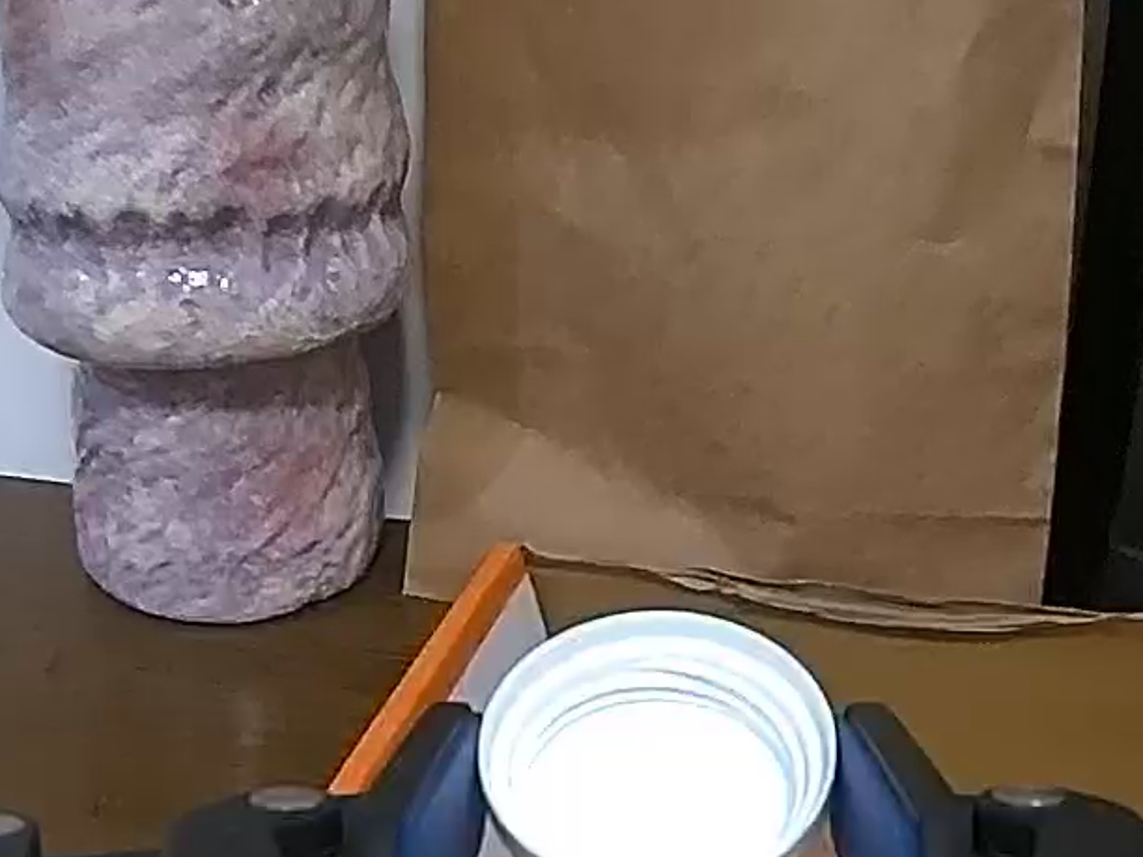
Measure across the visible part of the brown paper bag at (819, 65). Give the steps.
Physical size ≈ 20.4 cm
Opposite edges: (427, 54), (1078, 73)
Size in pixels = √((1078 − 427)² + (73 − 54)²) = 651 px
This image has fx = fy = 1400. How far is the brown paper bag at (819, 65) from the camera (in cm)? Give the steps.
Depth = focal length × physical size / size in pixels = 1400 × 20.4 / 651 = 43.9 cm
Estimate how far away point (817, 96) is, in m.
0.399
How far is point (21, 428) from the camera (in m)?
0.555
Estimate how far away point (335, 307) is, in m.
0.405
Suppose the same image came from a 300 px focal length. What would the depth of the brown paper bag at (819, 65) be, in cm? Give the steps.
Depth = focal length × physical size / size in pixels = 300 × 20.4 / 651 = 9.4 cm
